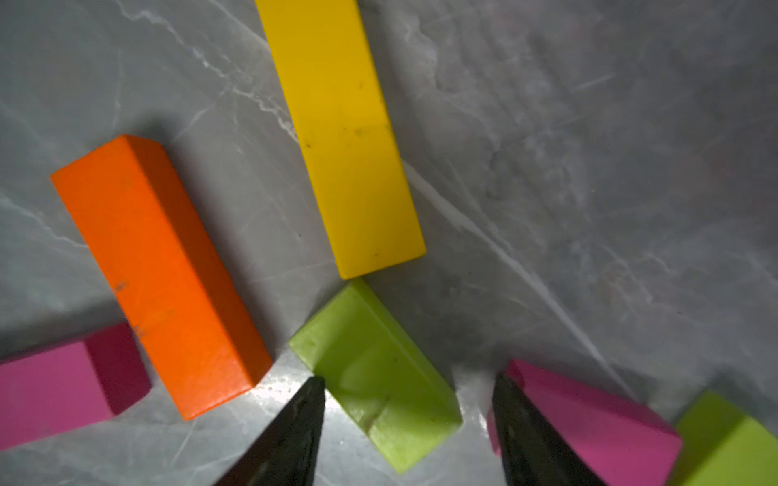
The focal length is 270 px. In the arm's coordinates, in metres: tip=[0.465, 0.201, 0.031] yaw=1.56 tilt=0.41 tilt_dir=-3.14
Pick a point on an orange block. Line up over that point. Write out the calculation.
Orange block: pixel (154, 273)
Where the gripper would land: (398, 393)
Error right in the image ≈ -0.084 m
Error up in the image ≈ 0.039 m
Image right, in the arm's axes = (cos(yaw), sin(yaw)) = (cos(1.56), sin(1.56)) = (0.011, 1.000)
Image up, in the arm's axes = (-sin(yaw), cos(yaw)) = (-1.000, 0.011)
Move = error right · image right + error up · image up = -0.084 · (0.011, 1.000) + 0.039 · (-1.000, 0.011) = (-0.040, -0.084) m
New position = tip + move = (0.465, 0.201) + (-0.040, -0.084) = (0.425, 0.117) m
Length of the move = √((-0.040)² + (-0.084)²) = 0.093 m
Lined up already (within 0.02 m)? 0.093 ≥ 0.02, so no
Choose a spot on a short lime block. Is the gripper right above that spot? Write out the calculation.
Short lime block: pixel (370, 362)
Where the gripper would land: (398, 393)
Error right in the image ≈ -0.010 m
Error up in the image ≈ 0.011 m
Image right, in the arm's axes = (cos(yaw), sin(yaw)) = (cos(1.56), sin(1.56)) = (0.011, 1.000)
Image up, in the arm's axes = (-sin(yaw), cos(yaw)) = (-1.000, 0.011)
Move = error right · image right + error up · image up = -0.010 · (0.011, 1.000) + 0.011 · (-1.000, 0.011) = (-0.011, -0.010) m
New position = tip + move = (0.465, 0.201) + (-0.011, -0.010) = (0.454, 0.191) m
Length of the move = √((-0.011)² + (-0.010)²) = 0.015 m
Lined up (within 0.02 m)? 0.015 < 0.02, so yes
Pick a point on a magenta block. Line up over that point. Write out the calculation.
Magenta block: pixel (589, 425)
Where the gripper would land: (398, 393)
Error right in the image ≈ 0.068 m
Error up in the image ≈ -0.012 m
Image right, in the arm's axes = (cos(yaw), sin(yaw)) = (cos(1.56), sin(1.56)) = (0.011, 1.000)
Image up, in the arm's axes = (-sin(yaw), cos(yaw)) = (-1.000, 0.011)
Move = error right · image right + error up · image up = 0.068 · (0.011, 1.000) + (-0.012) · (-1.000, 0.011) = (0.013, 0.068) m
New position = tip + move = (0.465, 0.201) + (0.013, 0.068) = (0.478, 0.269) m
Length of the move = √(0.013² + 0.068²) = 0.069 m
Lined up already (within 0.02 m)? 0.069 ≥ 0.02, so no
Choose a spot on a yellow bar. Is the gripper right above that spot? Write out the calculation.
Yellow bar: pixel (340, 139)
Where the gripper would land: (398, 393)
Error right in the image ≈ -0.019 m
Error up in the image ≈ 0.081 m
Image right, in the arm's axes = (cos(yaw), sin(yaw)) = (cos(1.56), sin(1.56)) = (0.011, 1.000)
Image up, in the arm's axes = (-sin(yaw), cos(yaw)) = (-1.000, 0.011)
Move = error right · image right + error up · image up = -0.019 · (0.011, 1.000) + 0.081 · (-1.000, 0.011) = (-0.081, -0.018) m
New position = tip + move = (0.465, 0.201) + (-0.081, -0.018) = (0.384, 0.183) m
Length of the move = √((-0.081)² + (-0.018)²) = 0.083 m
Lined up (within 0.02 m)? 0.083 ≥ 0.02, so no
